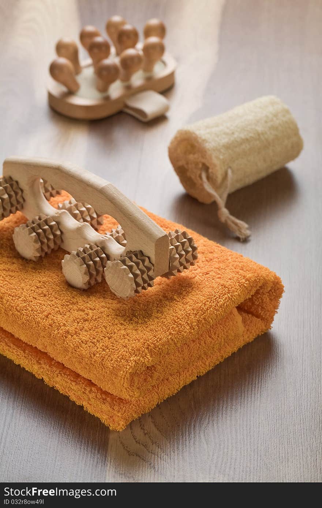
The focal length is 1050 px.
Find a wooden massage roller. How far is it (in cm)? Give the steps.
Pixel: (113, 72)
Edges: (48, 87), (173, 59)
Size in the image = √((173 − 48)² + (87 − 59)²) = 128 px
Physical size ≈ 14.1 cm
Distance from the camera = focal length × physical size ÷ size in the image = 1050 × 14.1 ÷ 128 = 115.7 cm
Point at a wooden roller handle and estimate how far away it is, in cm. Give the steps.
Pixel: (96, 198)
Edges: (4, 161), (168, 251)
Size in the image = √((168 − 4)² + (251 − 161)²) = 187 px
Physical size ≈ 13.9 cm
Distance from the camera = focal length × physical size ÷ size in the image = 1050 × 13.9 ÷ 187 = 78.0 cm
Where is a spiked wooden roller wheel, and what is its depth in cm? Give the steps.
Pixel: (130, 275)
Edges: (108, 285), (151, 264)
Size in the image = √((151 − 108)² + (285 − 264)²) = 48 px
Physical size ≈ 3.4 cm
Distance from the camera = focal length × physical size ÷ size in the image = 1050 × 3.4 ÷ 48 = 74.4 cm
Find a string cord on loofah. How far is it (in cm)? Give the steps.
Pixel: (223, 209)
Edges: (205, 169), (243, 241)
Size in the image = √((243 − 205)² + (241 − 169)²) = 81 px
Physical size ≈ 7.5 cm
Distance from the camera = focal length × physical size ÷ size in the image = 1050 × 7.5 ÷ 81 = 97.2 cm
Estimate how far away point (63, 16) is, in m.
1.383
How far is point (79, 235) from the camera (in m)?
0.806
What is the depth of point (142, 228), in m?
0.753
